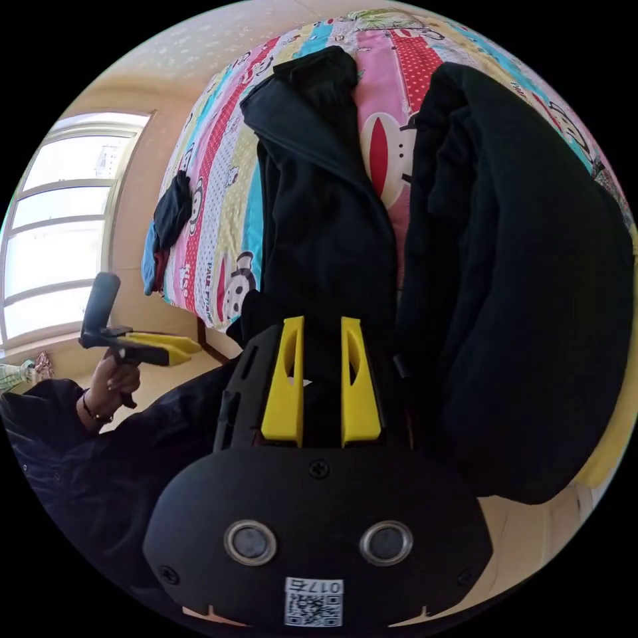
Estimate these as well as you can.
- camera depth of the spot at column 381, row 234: 203 mm
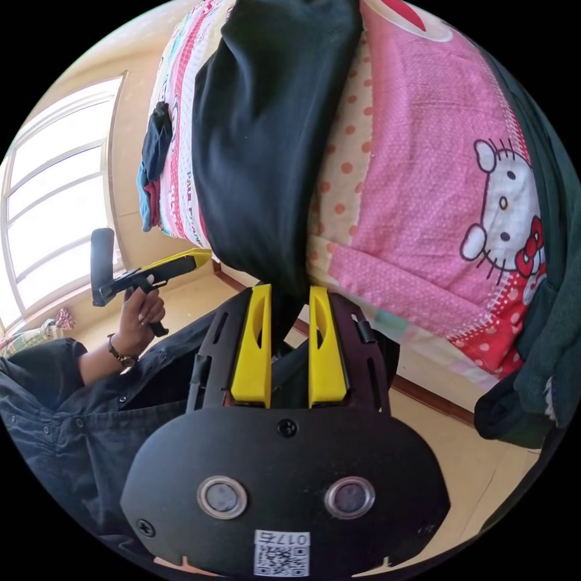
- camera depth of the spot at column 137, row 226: 1100 mm
